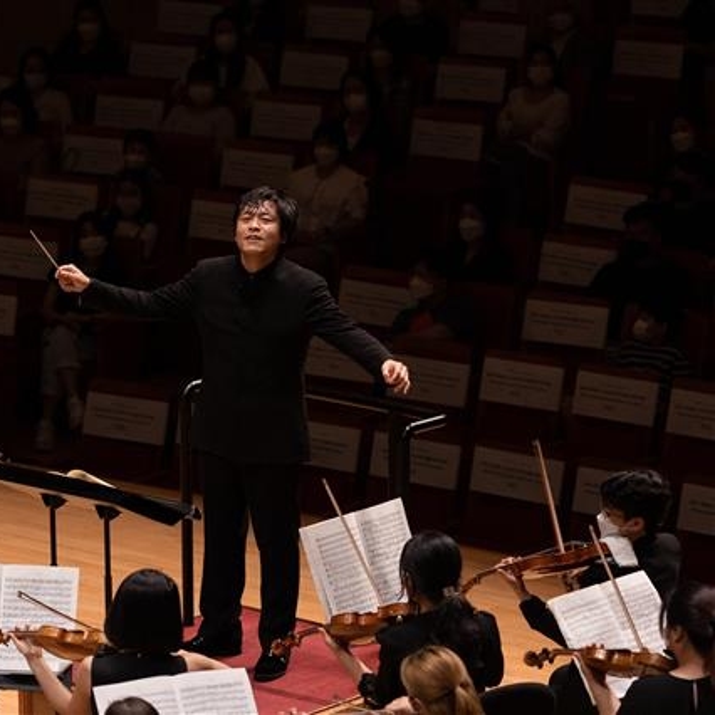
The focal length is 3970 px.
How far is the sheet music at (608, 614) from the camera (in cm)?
825.0
